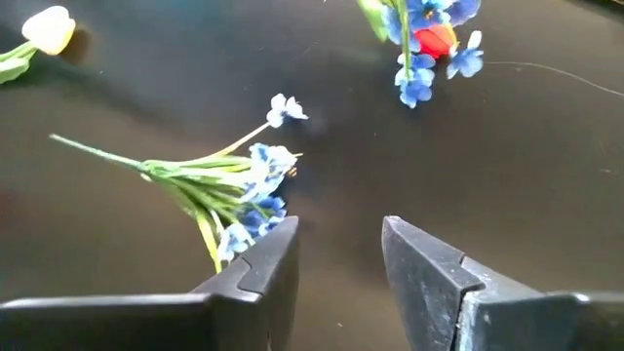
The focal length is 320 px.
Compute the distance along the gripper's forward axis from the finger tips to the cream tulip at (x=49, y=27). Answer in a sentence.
The approach depth from the fingertips to the cream tulip at (x=49, y=27) is about 26.7 cm.
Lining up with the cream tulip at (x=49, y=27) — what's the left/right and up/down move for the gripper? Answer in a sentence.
For the TCP to aim directly at the cream tulip at (x=49, y=27), the required in-plane correction is 29.3 cm left and 8.6 cm up.
